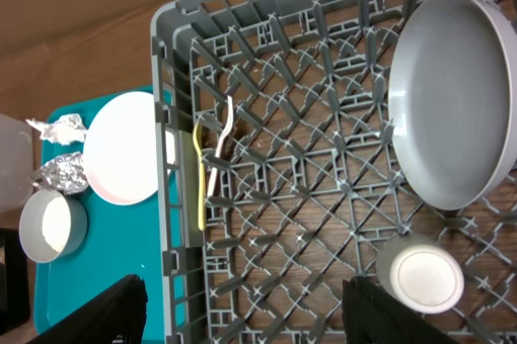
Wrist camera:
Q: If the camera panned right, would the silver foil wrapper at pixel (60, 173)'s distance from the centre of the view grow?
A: yes
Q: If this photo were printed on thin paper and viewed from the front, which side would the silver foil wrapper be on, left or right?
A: left
